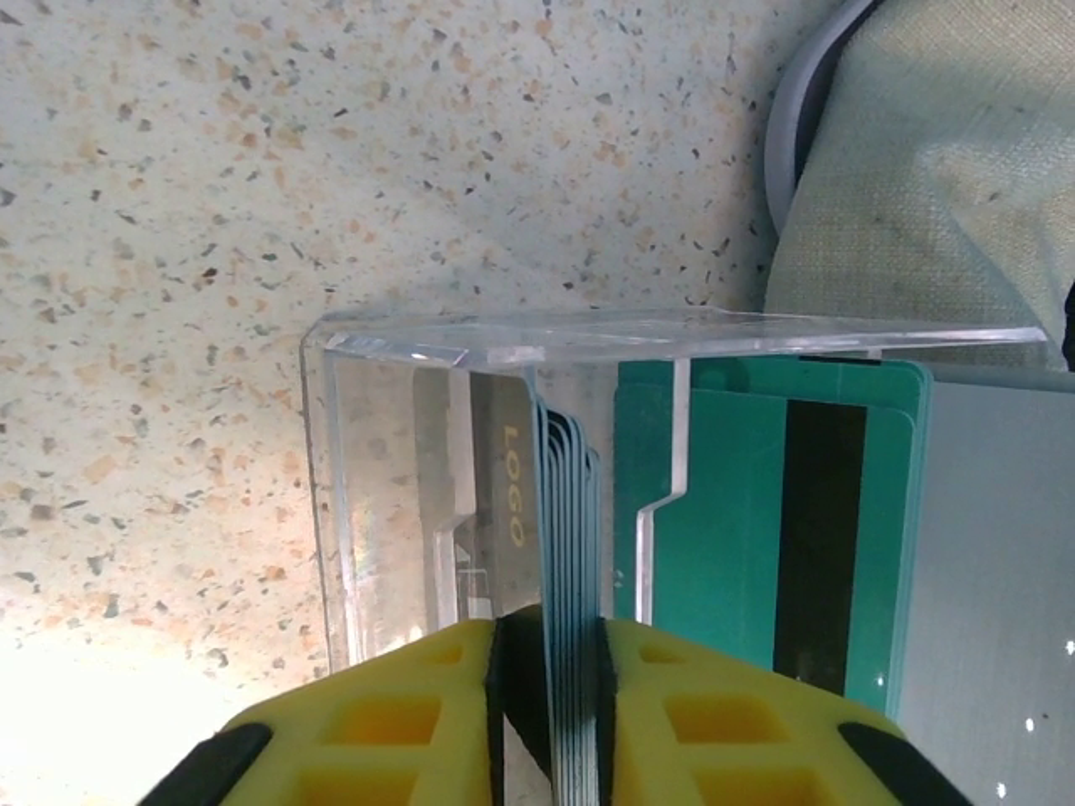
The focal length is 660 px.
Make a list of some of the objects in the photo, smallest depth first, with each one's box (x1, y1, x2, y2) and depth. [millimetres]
- green card: [613, 356, 929, 712]; 111 mm
- beige fabric bag: [766, 0, 1075, 368]; 125 mm

